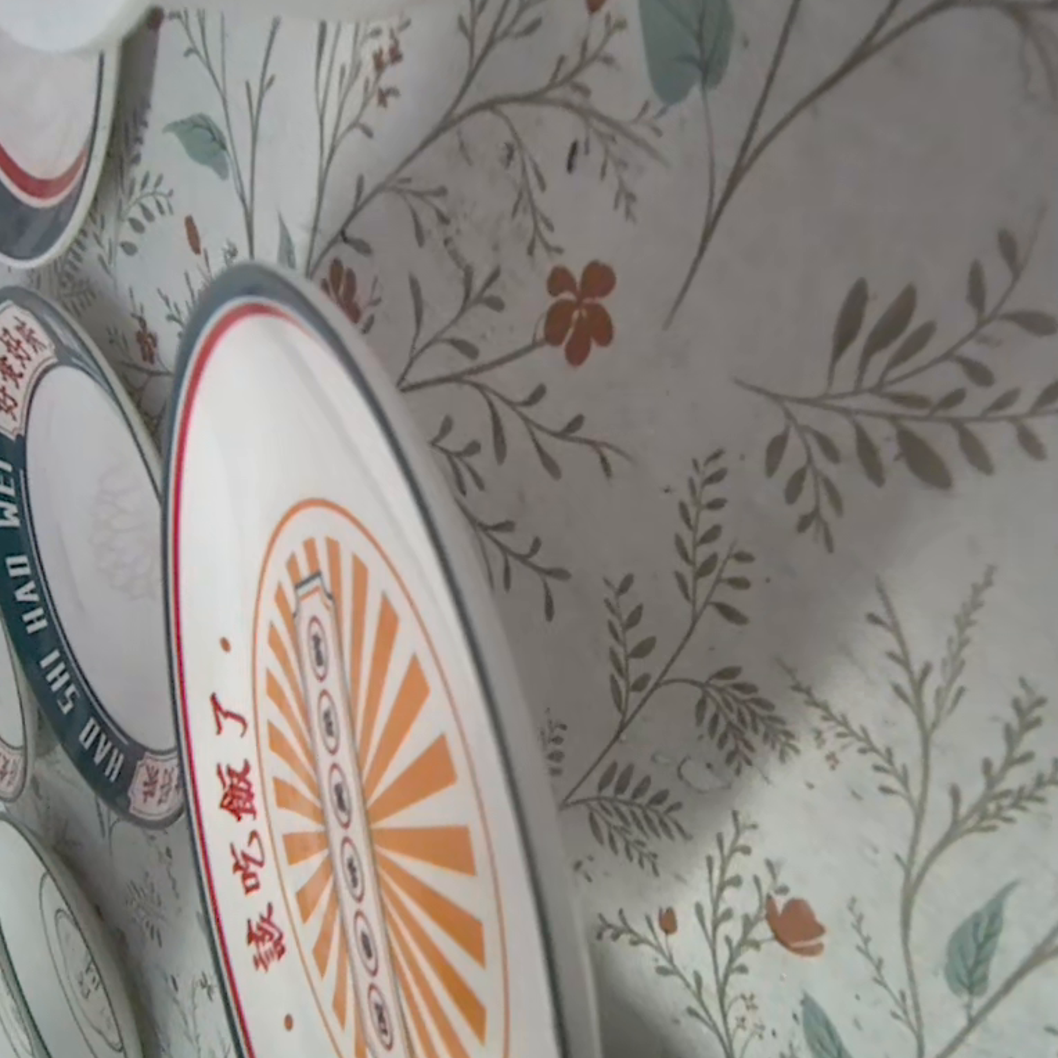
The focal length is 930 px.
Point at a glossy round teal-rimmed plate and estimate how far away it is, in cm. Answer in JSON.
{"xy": [60, 445], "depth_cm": 35.3}
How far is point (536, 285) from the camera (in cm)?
18.7
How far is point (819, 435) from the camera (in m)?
0.154
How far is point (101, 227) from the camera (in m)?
0.300
